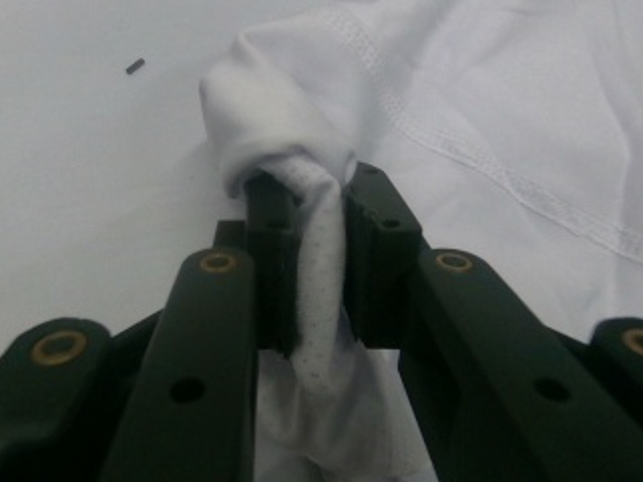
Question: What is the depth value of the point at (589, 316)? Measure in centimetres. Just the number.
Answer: 11.3

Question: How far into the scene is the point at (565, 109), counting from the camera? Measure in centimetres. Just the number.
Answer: 12.7

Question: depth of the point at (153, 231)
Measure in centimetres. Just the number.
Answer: 10.3

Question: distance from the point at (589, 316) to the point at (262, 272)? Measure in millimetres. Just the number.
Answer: 86

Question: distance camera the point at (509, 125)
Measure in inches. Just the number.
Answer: 4.9

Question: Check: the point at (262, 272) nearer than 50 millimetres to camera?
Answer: Nope

